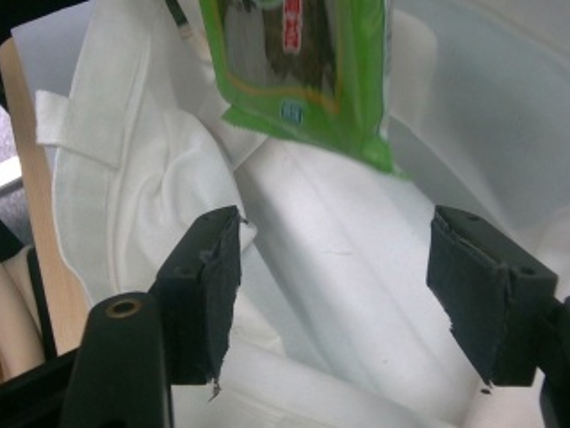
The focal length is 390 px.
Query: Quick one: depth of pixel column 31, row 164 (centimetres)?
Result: roughly 33.1 centimetres
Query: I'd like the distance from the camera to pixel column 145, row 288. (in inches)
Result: roughly 7.1 inches
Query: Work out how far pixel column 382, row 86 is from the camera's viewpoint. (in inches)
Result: roughly 5.0 inches
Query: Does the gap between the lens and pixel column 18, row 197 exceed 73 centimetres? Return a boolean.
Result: true
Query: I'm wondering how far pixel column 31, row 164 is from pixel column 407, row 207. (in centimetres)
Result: roughly 30.5 centimetres
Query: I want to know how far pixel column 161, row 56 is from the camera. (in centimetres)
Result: roughly 22.7 centimetres
